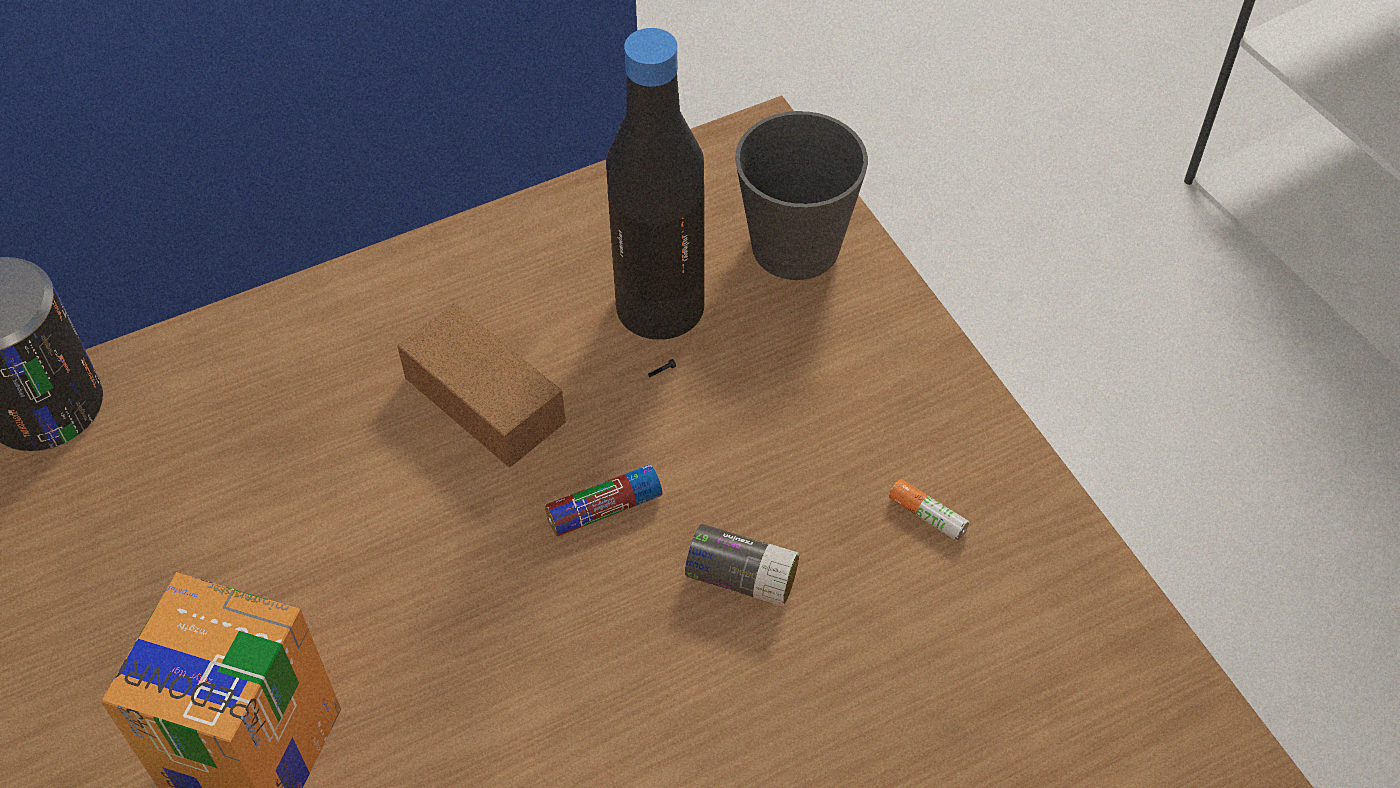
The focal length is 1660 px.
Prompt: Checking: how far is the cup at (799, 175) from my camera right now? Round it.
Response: 114 centimeters.

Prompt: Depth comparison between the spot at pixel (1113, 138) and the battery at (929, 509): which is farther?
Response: The spot at pixel (1113, 138).

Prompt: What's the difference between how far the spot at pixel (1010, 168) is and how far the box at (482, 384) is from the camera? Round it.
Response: 106 centimeters.

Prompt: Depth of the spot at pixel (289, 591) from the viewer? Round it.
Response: 100 centimeters.

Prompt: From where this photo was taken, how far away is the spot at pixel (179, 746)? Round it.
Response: 84 centimeters.

